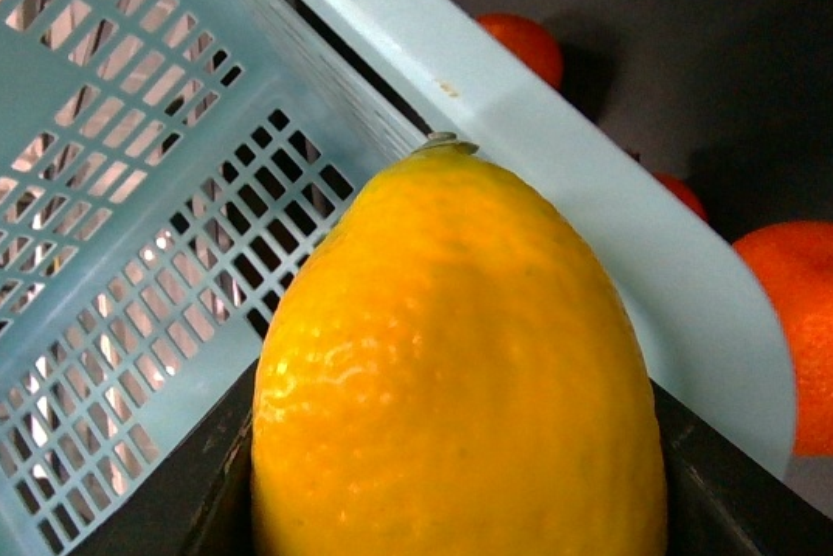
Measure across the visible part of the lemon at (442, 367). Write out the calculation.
True span ≈ 4.6 cm
Edge pixels: (258, 367), (644, 367)
Span in pixels = 644 − 258 = 386 px
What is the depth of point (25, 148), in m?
0.260
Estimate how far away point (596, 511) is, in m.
0.064
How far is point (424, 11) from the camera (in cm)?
10.9
